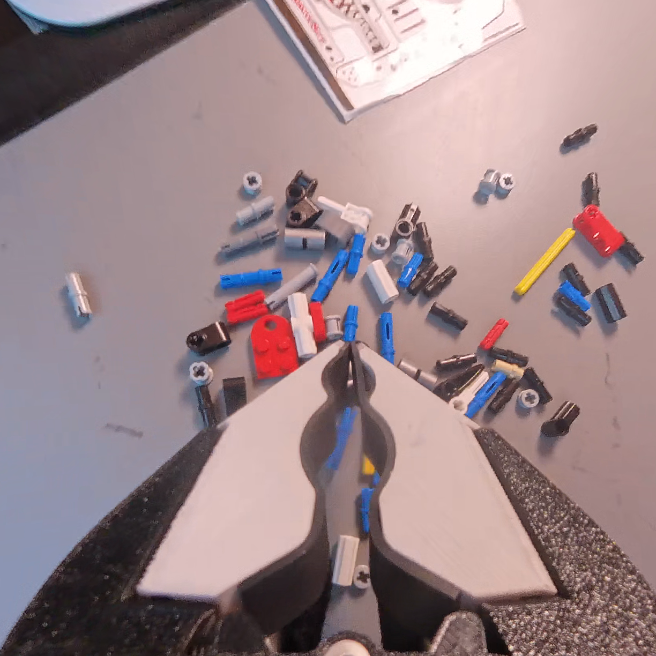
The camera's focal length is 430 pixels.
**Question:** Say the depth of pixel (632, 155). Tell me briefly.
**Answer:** From the viewpoint of this photo, pixel (632, 155) is 21.0cm away.

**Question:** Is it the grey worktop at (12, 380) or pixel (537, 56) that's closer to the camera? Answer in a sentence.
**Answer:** The nearer to the camera, of the grey worktop at (12, 380) and pixel (537, 56), is the grey worktop at (12, 380).

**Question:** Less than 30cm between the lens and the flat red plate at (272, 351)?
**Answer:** yes

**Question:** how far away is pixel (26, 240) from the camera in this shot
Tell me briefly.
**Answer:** From the lens, pixel (26, 240) is about 17.8cm away.

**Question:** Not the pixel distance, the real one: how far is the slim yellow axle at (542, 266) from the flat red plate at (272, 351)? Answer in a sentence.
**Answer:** Going straight from the slim yellow axle at (542, 266) to the flat red plate at (272, 351) covers 12.0cm.

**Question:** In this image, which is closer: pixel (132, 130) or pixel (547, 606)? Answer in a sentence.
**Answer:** Measured from the camera, the closer of pixel (132, 130) and pixel (547, 606) is pixel (547, 606).

